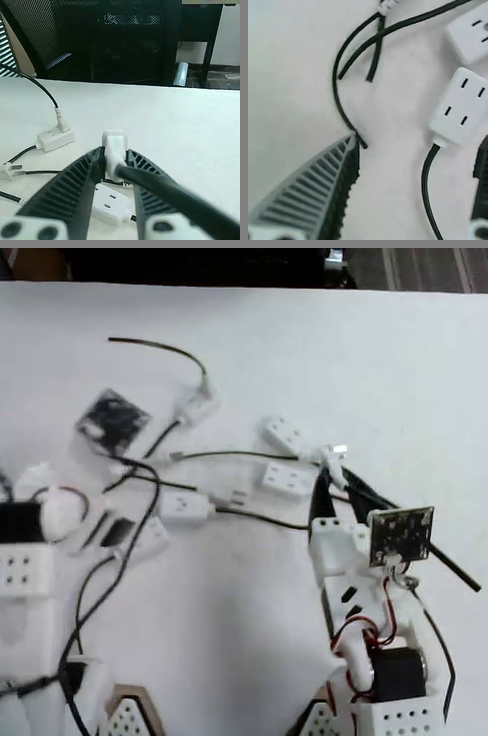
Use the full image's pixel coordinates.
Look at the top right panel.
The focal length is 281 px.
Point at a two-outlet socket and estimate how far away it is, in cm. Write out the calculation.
Position in the image: (463, 105)
Opposite edges: (445, 139), (479, 75)
Size in pixels = √((479 - 445)² + (139 - 75)²) = 72 px
Actual size ≈ 4.9 cm
Distance = focal length · actual size / size in pixels = 281 · 4.9 / 72 = 19.1 cm
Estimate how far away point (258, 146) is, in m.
0.249
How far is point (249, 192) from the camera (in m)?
0.252
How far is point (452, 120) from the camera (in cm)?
19.5
